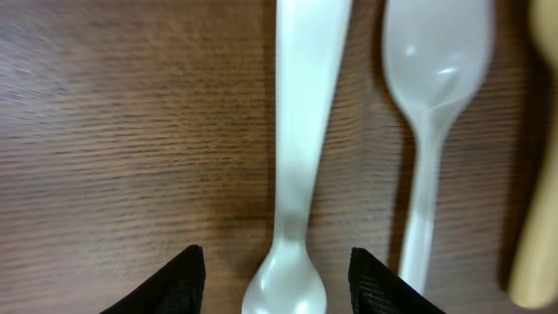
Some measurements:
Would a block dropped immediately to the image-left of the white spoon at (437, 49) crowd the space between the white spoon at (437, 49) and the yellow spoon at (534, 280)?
no
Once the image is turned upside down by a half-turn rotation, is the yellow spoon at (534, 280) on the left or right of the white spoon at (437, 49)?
left
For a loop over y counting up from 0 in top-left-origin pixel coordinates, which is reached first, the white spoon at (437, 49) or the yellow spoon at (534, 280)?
the white spoon
